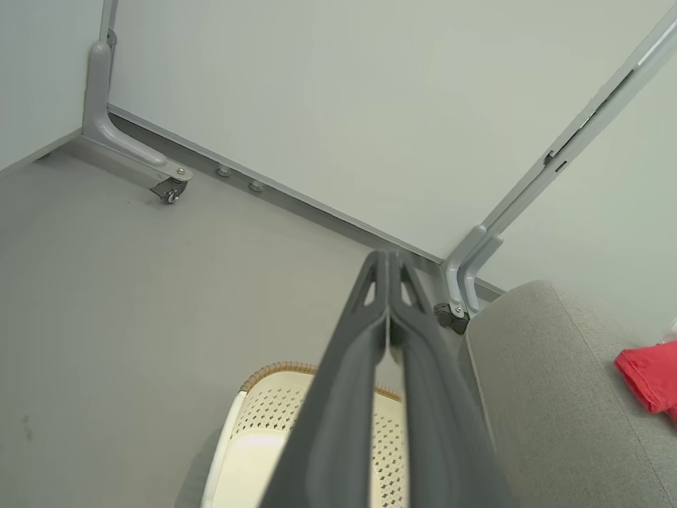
[request] The surface at (x=493, y=129) — depth?
[reply] It's about 775 mm away.
[request] depth of the surface at (x=505, y=186)
[reply] Somewhere near 864 mm.
[request] Could you estimate how far the surface at (x=104, y=186) is from the camera?
[reply] Estimated at 746 mm.
[request] distance camera the surface at (x=66, y=126)
[reply] Roughly 658 mm from the viewpoint.
[request] Give me the range from the camera to the surface at (x=623, y=29).
[reply] Close to 618 mm.
[request] In this image, which is closer: the surface at (x=537, y=238) or the surface at (x=234, y=456)?
[reply] I'd say the surface at (x=234, y=456).
[request] Tell me the distance between the surface at (x=505, y=186) and the surface at (x=537, y=238).
[reply] It comes to 214 mm.
[request] How far is the surface at (x=493, y=129) located from the surface at (x=623, y=29)?
[reply] About 317 mm.
